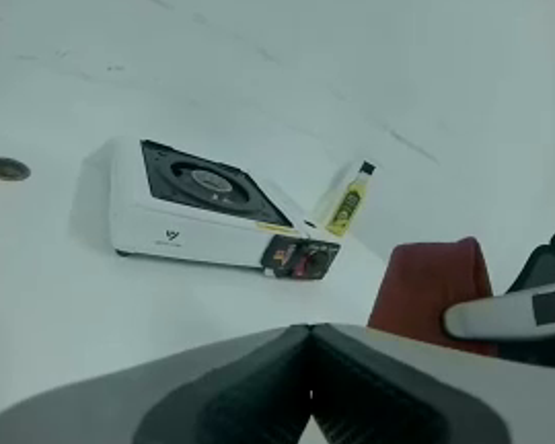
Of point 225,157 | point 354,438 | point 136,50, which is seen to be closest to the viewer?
point 354,438

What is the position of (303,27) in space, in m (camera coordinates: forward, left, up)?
(0.556, -0.048, 0.396)

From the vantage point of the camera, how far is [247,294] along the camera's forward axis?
42.3cm

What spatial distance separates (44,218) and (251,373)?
392 mm

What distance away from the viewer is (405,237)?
1136mm

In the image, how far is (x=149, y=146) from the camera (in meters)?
0.49

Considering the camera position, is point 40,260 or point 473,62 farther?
point 473,62

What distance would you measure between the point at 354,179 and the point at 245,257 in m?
0.46

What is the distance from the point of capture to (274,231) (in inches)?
16.98

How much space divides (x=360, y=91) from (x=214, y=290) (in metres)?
0.58

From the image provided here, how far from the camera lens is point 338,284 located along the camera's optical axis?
565 mm

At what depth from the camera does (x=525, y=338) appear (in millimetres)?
157

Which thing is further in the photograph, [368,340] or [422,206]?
[422,206]

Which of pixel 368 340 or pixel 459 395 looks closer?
pixel 459 395

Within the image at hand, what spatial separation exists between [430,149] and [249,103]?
0.66 m

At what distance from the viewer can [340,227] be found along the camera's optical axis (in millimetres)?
810

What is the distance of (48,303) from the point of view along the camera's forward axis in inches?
10.28

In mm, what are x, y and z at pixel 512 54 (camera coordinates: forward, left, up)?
(908, -924, 637)

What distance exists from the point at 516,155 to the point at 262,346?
175.7cm

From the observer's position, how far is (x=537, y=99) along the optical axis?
117.0cm

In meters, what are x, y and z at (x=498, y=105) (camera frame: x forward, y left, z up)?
(1.017, -0.894, 0.451)

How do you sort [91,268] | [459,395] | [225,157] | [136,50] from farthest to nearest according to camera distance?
1. [225,157]
2. [136,50]
3. [91,268]
4. [459,395]

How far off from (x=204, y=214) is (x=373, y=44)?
585 millimetres
